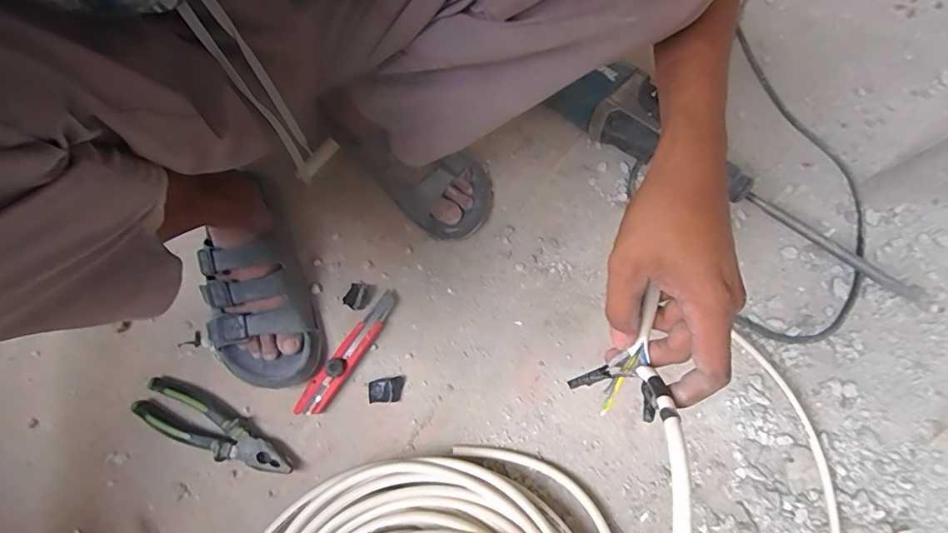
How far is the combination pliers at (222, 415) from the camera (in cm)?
52.8
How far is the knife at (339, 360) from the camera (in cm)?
55.5
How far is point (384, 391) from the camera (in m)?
0.549
